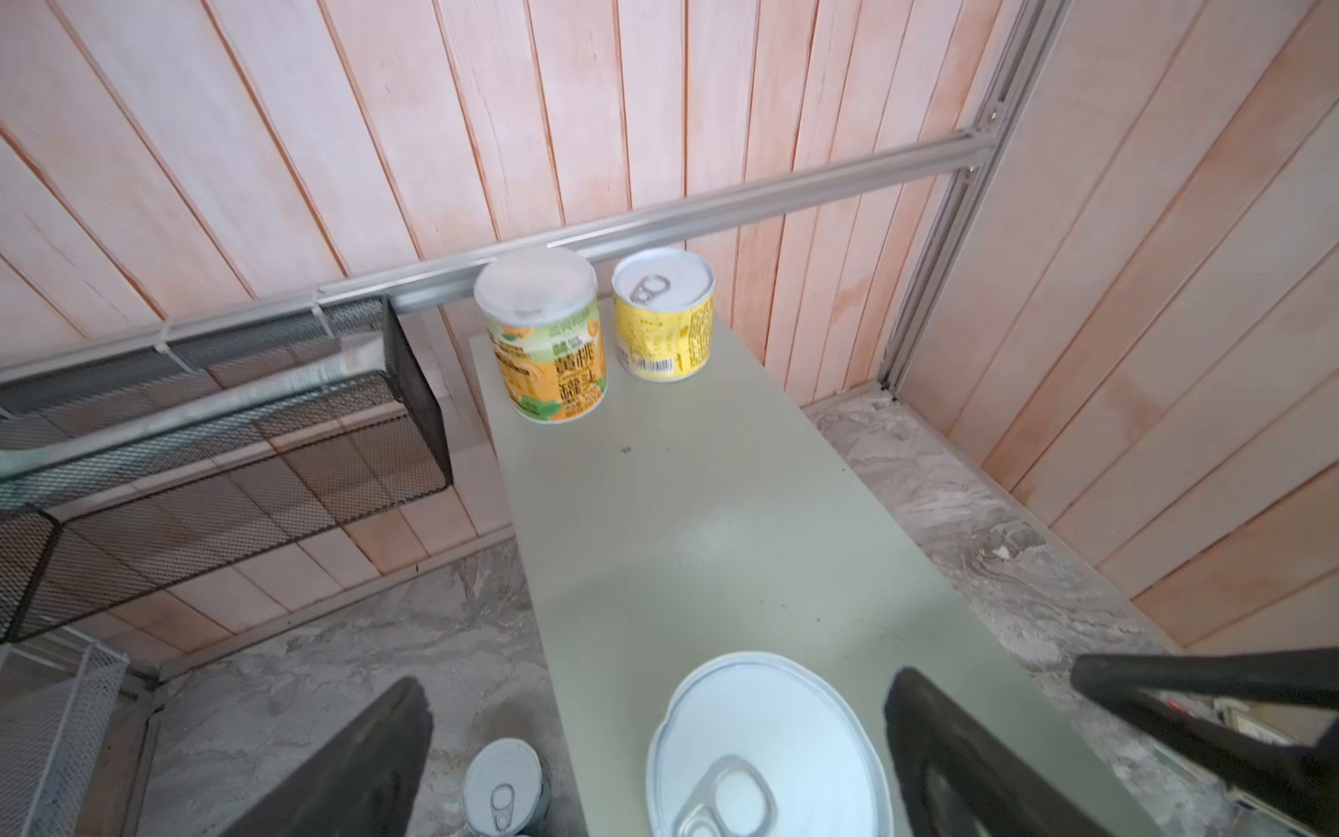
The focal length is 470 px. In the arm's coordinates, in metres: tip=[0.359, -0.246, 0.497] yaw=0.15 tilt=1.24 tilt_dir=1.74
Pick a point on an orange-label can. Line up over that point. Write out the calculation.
Orange-label can: pixel (556, 356)
Spot straight below the gripper: (664, 785)
Error right in the picture ~ -0.063 m
Error up in the picture ~ 0.211 m
Picture right, in the arm's axes = (cos(yaw), sin(yaw)) = (cos(0.15), sin(0.15)) = (0.989, 0.149)
Picture up, in the arm's axes = (-sin(yaw), cos(yaw)) = (-0.149, 0.989)
Move = error right * picture right + error up * picture up = -0.063 * (0.989, 0.149) + 0.211 * (-0.149, 0.989) = (-0.094, 0.199) m
Target = tip + move = (0.359, -0.246) + (-0.094, 0.199) = (0.265, -0.047) m
Length of the move = sqrt((-0.094)**2 + 0.199**2) = 0.220 m
Lined up before moving (within 0.02 m)? 0.220 >= 0.02, so no
